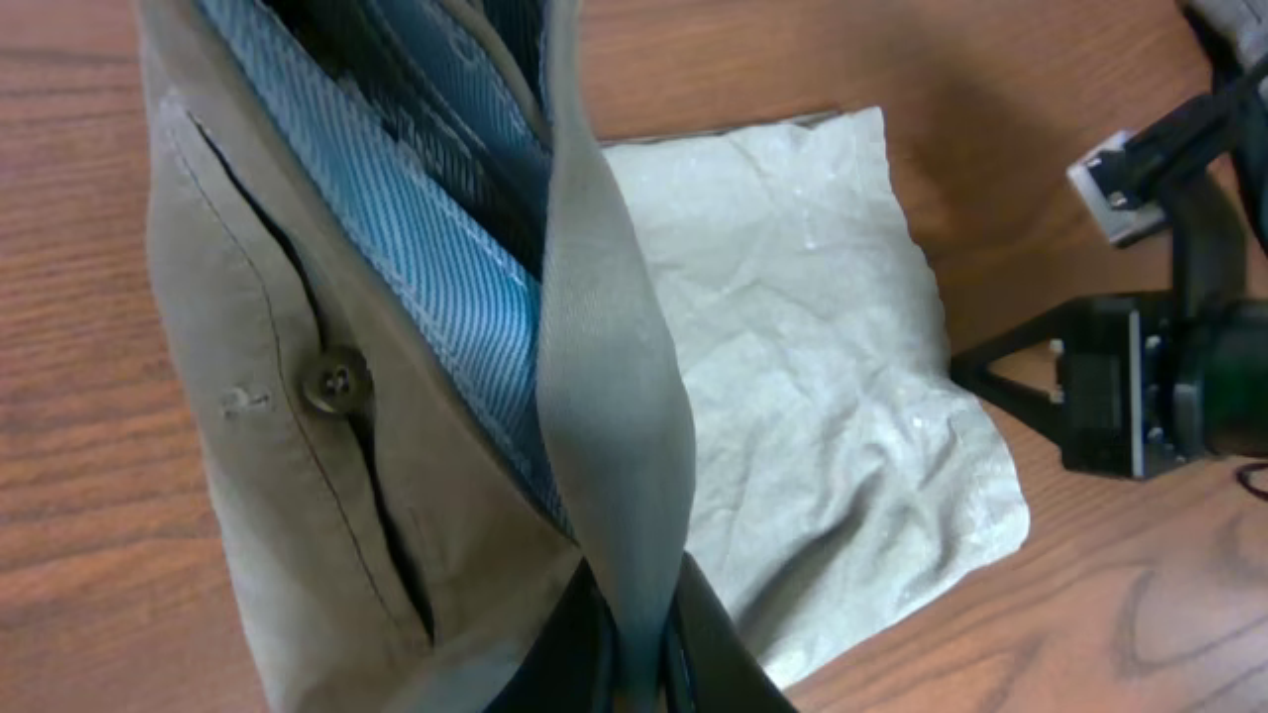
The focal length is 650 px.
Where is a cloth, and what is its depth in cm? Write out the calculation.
Position in the image: (860, 504)
Endpoints: (711, 138), (894, 623)
Span in the image = sqrt((894 - 711)**2 + (623 - 138)**2) = 518 px
Actual span ~ 25.5 cm
Depth = focal length * actual span / span in the image = 650 * 25.5 / 518 = 32.0 cm
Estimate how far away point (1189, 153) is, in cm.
22.8
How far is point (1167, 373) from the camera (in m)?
0.226
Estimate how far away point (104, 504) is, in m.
0.239
